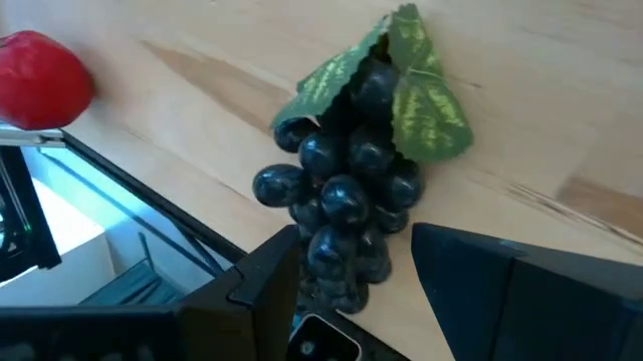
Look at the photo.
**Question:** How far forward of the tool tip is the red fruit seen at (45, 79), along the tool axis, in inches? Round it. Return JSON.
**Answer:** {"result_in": 5}

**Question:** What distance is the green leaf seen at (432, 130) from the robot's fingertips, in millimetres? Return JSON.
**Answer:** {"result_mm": 46}

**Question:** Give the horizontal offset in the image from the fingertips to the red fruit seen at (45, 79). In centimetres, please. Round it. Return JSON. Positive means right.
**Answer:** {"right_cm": -19}

